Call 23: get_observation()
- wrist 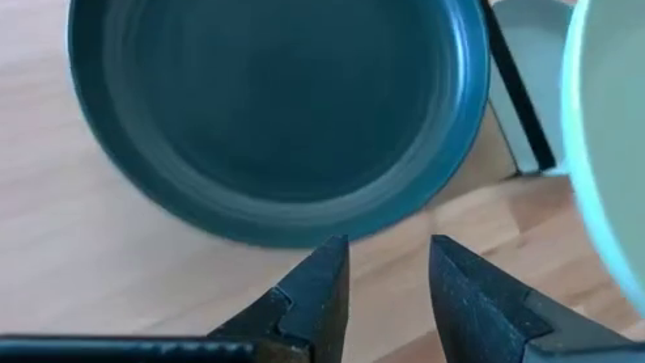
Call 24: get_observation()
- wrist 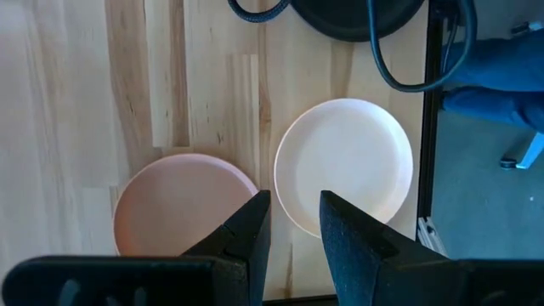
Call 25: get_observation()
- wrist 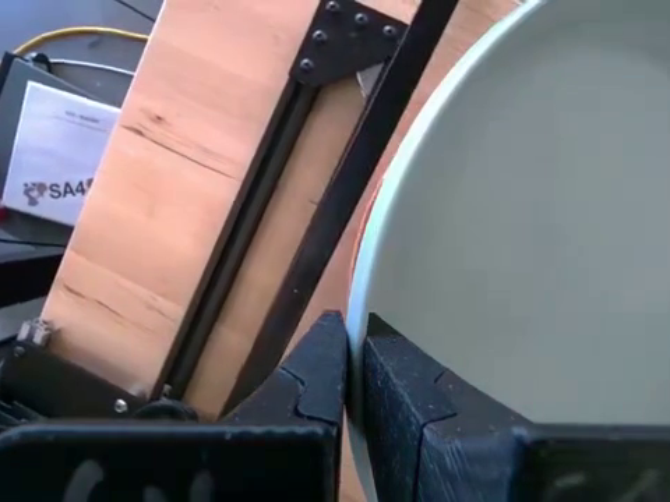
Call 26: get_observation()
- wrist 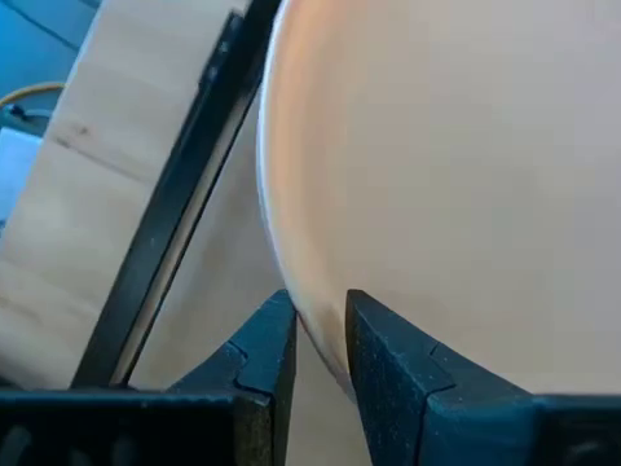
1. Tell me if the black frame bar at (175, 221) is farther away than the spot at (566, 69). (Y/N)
Y
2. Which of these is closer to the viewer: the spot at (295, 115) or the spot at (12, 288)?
The spot at (295, 115) is the nearer one.
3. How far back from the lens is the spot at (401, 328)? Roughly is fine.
About 8 cm.
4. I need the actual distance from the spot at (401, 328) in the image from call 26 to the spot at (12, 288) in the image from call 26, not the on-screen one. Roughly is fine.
I'd say 36 cm.
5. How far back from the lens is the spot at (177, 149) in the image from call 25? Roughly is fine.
Close to 33 cm.
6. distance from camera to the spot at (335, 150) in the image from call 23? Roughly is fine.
21 cm from the camera.
